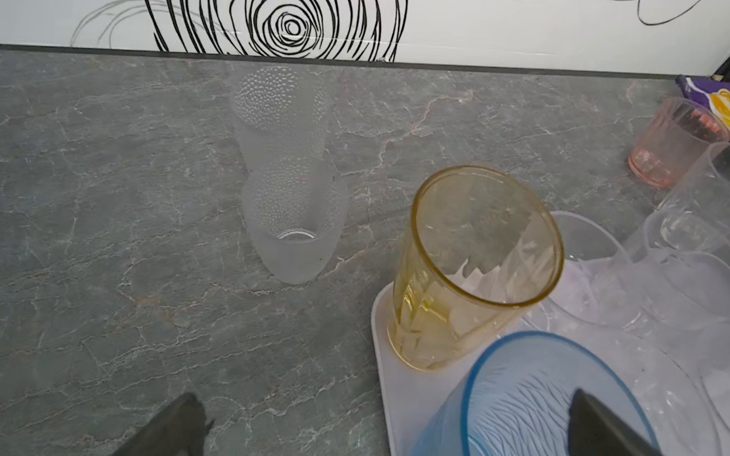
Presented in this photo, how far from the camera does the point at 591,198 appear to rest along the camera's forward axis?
0.431 meters

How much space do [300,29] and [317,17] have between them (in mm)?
26

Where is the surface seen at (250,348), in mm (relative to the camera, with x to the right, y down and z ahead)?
(-82, 80, 301)

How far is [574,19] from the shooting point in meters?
0.540

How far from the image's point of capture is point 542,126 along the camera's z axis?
1.594ft

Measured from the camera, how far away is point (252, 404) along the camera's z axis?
0.283m

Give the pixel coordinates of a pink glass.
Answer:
[671, 139]

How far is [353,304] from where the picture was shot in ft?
1.081

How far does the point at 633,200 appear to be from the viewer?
0.439 m

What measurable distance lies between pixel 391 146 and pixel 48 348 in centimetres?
32.4

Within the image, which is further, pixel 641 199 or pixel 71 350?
pixel 641 199

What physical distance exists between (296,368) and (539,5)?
1.757ft

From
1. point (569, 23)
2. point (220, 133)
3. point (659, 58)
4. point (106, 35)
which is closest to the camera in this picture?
point (220, 133)

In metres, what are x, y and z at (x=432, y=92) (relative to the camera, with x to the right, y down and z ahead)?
(0.089, -0.165, 0.491)

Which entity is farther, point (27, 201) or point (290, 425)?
point (27, 201)

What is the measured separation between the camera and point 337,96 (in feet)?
1.513

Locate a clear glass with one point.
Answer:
(710, 195)

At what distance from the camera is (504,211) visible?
0.775 ft

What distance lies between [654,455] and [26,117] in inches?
19.87
